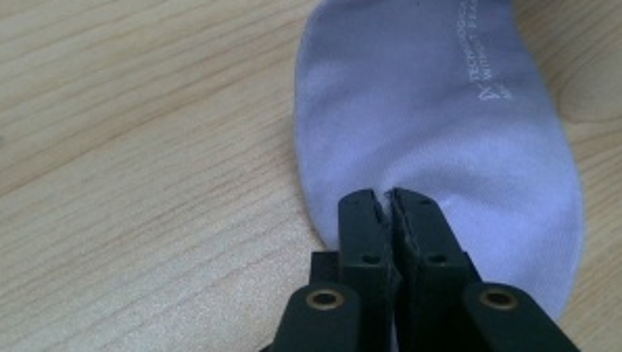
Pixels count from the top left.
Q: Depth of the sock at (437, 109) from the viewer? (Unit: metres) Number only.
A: 0.112
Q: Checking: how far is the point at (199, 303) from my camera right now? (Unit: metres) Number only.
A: 0.109
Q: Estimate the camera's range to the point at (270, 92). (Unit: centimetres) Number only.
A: 13.4
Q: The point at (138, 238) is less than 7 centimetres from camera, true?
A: Nope.
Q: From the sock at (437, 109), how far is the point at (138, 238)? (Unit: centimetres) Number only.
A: 8.1
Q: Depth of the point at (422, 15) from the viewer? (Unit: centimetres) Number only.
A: 12.1
